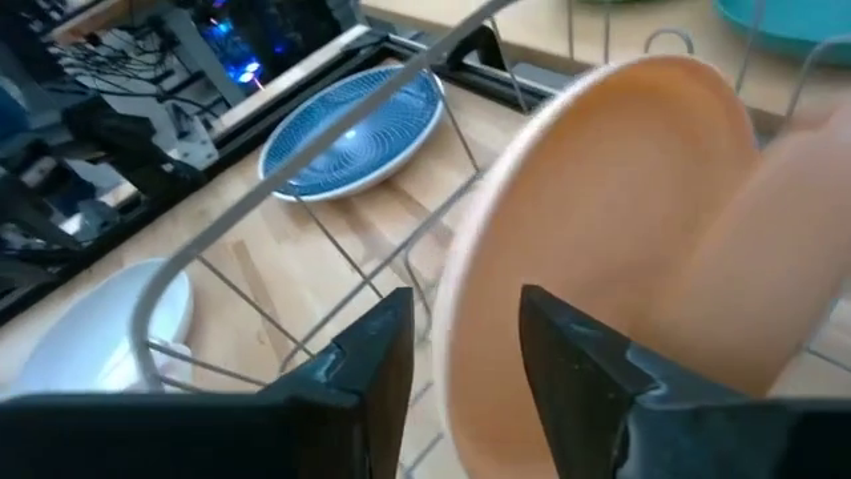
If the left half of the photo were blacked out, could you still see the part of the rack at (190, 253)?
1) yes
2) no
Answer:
2
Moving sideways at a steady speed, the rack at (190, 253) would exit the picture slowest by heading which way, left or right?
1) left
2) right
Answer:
2
